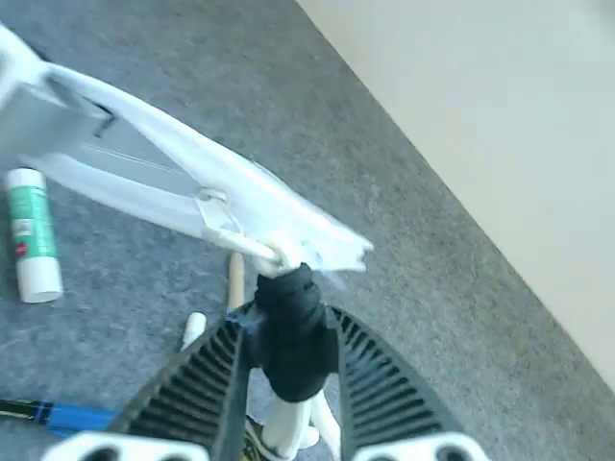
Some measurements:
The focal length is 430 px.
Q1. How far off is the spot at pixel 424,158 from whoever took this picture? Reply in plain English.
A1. The depth of the spot at pixel 424,158 is 19.6 inches.

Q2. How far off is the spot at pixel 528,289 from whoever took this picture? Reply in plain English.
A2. The depth of the spot at pixel 528,289 is 19.1 inches.

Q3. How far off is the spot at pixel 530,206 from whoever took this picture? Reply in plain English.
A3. The depth of the spot at pixel 530,206 is 18.0 inches.

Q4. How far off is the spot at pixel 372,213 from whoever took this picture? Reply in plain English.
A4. The depth of the spot at pixel 372,213 is 16.2 inches.

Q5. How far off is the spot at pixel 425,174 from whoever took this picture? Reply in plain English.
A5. The depth of the spot at pixel 425,174 is 19.1 inches.

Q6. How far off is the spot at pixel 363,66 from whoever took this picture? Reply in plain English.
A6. The depth of the spot at pixel 363,66 is 19.6 inches.

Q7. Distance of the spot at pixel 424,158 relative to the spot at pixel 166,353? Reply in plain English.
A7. From the spot at pixel 166,353 to the spot at pixel 424,158 it is 13.8 inches.

